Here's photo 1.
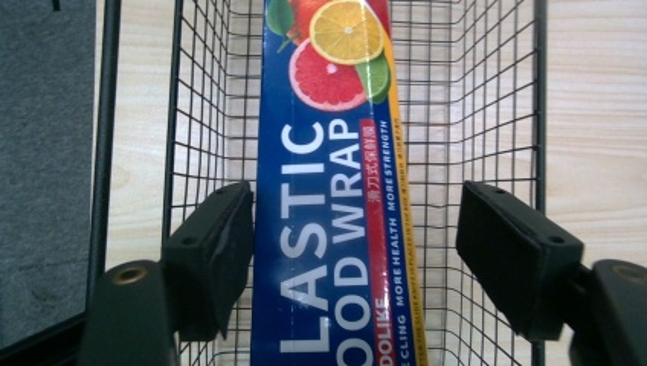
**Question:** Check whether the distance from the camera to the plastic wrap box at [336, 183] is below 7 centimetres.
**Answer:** Nope

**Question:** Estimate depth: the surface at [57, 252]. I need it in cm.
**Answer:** It's about 81.0 centimetres away.

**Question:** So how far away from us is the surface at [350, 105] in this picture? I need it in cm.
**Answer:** I'd say 11.2 centimetres.

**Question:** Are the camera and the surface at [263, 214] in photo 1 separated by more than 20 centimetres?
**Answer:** Nope

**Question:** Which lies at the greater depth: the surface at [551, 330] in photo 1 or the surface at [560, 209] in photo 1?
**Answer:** The surface at [560, 209] in photo 1 is farther.

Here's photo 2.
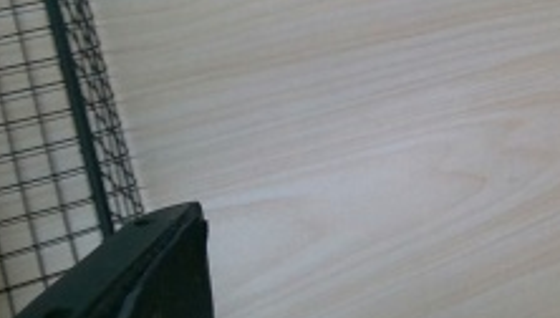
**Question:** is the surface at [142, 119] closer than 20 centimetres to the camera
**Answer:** Nope

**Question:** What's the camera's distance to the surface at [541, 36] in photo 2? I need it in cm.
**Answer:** Depth: 26.8 centimetres.

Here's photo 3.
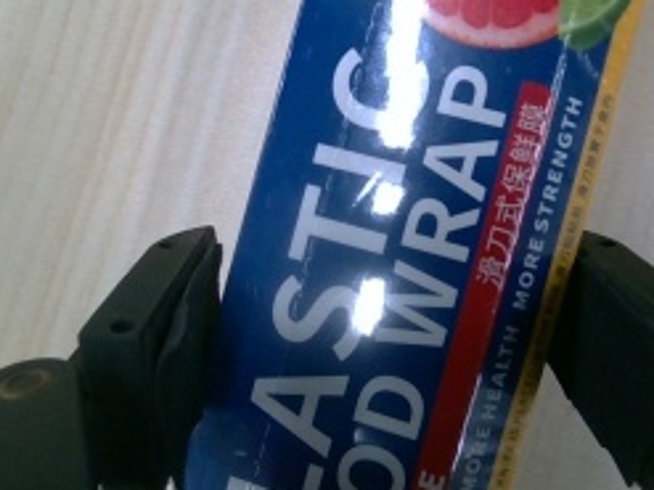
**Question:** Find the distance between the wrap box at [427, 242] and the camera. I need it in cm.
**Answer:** Roughly 7.8 centimetres from the viewpoint.

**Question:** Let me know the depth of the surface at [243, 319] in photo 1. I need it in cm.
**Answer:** 20.0 centimetres or so.

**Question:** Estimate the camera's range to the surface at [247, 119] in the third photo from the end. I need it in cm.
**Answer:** It's roughly 20.1 centimetres from the lens.

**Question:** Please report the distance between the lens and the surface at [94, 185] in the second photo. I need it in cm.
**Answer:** Maybe 15.8 centimetres.

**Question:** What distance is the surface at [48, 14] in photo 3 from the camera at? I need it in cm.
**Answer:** Estimated at 13.6 centimetres.

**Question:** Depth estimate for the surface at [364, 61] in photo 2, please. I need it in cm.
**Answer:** It's roughly 26.0 centimetres from the lens.

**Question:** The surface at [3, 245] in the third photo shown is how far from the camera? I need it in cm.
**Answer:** Somewhere near 13.8 centimetres.

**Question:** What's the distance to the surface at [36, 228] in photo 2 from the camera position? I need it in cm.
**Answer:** 23.2 centimetres from the camera.

